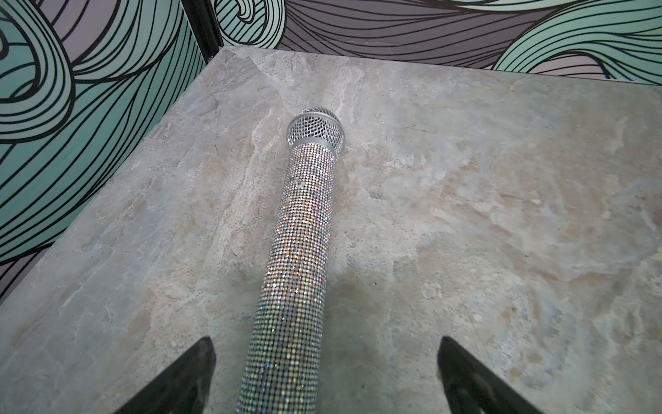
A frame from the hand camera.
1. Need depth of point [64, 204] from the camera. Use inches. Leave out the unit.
9.0
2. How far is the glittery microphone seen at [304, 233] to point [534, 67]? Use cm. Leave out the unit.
43.0
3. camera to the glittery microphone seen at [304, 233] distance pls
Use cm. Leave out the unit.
14.7
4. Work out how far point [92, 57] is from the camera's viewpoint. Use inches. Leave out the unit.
9.3
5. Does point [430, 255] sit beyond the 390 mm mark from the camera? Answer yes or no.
no
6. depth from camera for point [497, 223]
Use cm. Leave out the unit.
19.2
